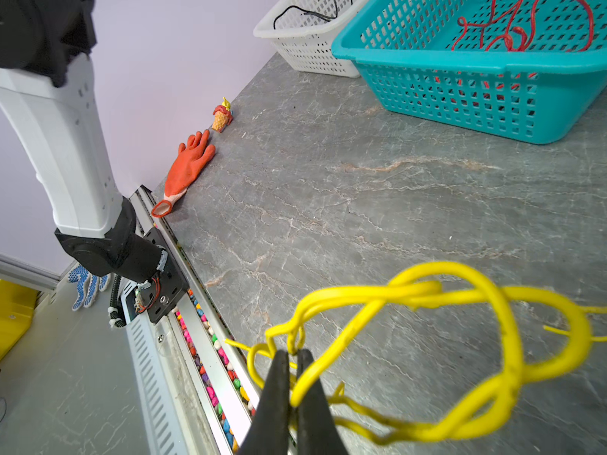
Query: Point 551,154 — depth? Answer in mm. Digits only.
Result: 238
Query: Point 63,307 — depth? Answer in mm. Digits only.
Result: 523
Query: Point 447,377 — depth? Answer in mm. Digits only.
Result: 198
Query: Point 539,18 — depth? Answer in mm. Digits only.
Result: 313
